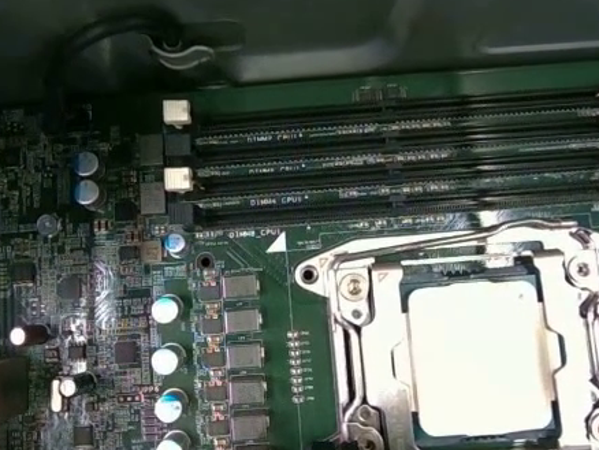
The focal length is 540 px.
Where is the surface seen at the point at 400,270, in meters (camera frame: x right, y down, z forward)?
(0.030, 0.014, 0.164)

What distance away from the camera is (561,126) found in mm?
176

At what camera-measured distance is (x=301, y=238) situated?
0.171m

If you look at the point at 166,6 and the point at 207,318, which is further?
the point at 207,318

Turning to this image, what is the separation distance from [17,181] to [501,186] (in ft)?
0.511

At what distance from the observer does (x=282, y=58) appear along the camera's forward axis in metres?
0.168

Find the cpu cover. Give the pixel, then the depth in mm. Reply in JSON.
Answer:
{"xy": [372, 352], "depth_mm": 162}

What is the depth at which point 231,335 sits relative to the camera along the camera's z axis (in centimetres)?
16.4

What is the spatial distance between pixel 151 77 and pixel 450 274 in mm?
110

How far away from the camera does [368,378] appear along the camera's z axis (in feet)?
0.529

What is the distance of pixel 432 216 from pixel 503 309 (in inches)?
1.36

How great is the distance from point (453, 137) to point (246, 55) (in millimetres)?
70

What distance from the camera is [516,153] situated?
0.175 m

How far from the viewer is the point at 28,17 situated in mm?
128

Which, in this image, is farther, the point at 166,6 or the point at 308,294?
the point at 308,294

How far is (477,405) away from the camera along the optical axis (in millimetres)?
159

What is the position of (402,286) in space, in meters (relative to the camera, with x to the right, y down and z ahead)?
(0.031, 0.018, 0.165)
